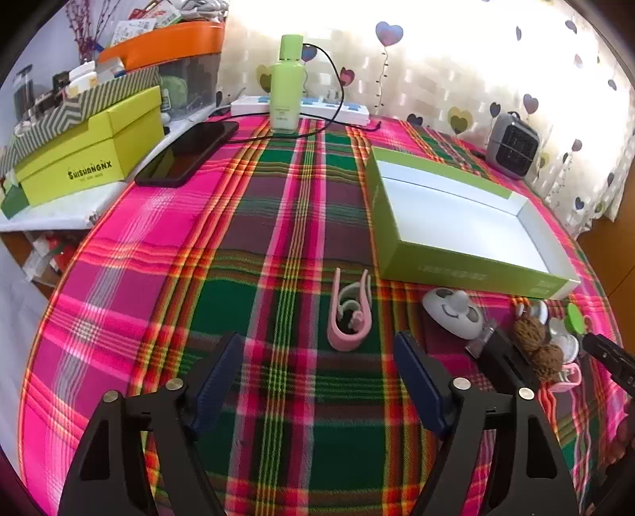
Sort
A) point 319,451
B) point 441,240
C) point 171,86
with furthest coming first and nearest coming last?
point 171,86
point 441,240
point 319,451

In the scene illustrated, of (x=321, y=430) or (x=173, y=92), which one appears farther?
(x=173, y=92)

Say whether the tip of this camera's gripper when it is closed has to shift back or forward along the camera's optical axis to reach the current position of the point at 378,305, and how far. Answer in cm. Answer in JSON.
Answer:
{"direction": "forward", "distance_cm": 1.9}

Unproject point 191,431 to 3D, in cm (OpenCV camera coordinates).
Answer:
(-3.8, 4.9, 5.5)

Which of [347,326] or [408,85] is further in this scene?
[408,85]

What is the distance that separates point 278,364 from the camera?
0.393ft

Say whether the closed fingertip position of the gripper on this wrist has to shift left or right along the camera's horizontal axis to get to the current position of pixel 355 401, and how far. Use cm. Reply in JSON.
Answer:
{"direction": "right", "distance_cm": 2.0}

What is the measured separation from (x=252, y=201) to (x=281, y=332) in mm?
123

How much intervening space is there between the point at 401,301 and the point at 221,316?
0.369ft

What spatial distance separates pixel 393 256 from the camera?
142mm

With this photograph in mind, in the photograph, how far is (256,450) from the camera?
0.091m

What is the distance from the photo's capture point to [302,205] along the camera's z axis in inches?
7.99

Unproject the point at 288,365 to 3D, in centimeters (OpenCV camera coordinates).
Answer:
(-1.5, 5.0, 12.1)

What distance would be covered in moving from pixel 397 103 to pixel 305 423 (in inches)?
23.98

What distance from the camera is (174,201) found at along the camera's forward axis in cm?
19.3

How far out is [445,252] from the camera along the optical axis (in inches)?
5.28

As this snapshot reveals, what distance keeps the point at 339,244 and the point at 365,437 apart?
0.129 meters

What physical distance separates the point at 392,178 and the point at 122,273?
0.894ft

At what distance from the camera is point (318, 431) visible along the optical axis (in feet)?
0.328

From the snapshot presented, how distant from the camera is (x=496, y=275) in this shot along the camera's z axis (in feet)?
0.479

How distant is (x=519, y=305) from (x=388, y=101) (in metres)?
0.516

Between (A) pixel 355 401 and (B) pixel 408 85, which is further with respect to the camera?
(B) pixel 408 85

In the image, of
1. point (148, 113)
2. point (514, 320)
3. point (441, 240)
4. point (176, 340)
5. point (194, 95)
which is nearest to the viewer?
point (176, 340)

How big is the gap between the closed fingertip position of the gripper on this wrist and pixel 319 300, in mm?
24

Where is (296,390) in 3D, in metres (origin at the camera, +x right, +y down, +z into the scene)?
(-0.011, 0.061, 0.112)

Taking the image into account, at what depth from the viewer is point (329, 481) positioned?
3.30 inches

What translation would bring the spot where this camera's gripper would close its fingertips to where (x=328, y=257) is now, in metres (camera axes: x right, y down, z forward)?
(0.008, -0.044, 0.039)
